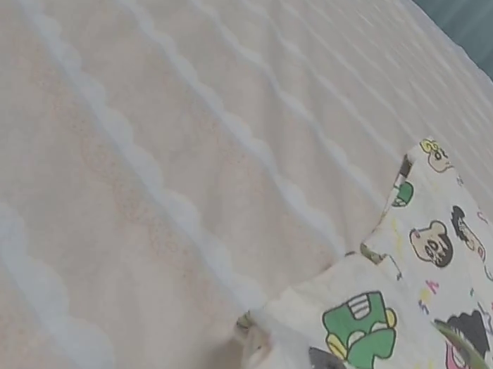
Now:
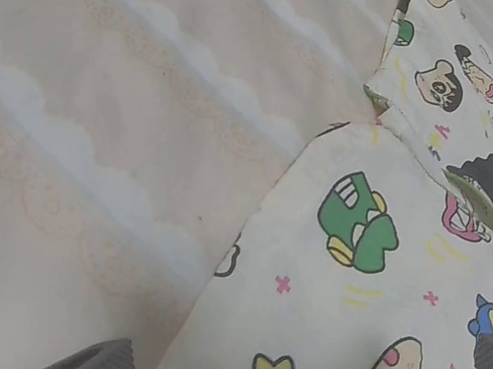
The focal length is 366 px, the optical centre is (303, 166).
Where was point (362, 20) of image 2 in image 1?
[366, 202]
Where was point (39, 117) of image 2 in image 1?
[64, 317]
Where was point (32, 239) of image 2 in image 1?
out of view
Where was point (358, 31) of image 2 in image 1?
[363, 216]
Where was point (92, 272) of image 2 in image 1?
out of view
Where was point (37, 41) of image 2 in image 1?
[65, 231]
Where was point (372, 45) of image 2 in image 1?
[375, 230]
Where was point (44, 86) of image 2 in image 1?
[69, 283]
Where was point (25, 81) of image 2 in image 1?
[51, 275]
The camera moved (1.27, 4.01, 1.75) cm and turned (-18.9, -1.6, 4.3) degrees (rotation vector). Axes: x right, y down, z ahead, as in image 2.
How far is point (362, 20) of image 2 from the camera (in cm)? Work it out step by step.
Match in image 1: (366, 202)
Lens distortion: too large to triangulate
Depth by eye ≈ 25.7 cm
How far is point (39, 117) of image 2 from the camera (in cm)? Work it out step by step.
Match in image 1: (64, 317)
Lens distortion: too large to triangulate
Depth by eye ≈ 11.6 cm
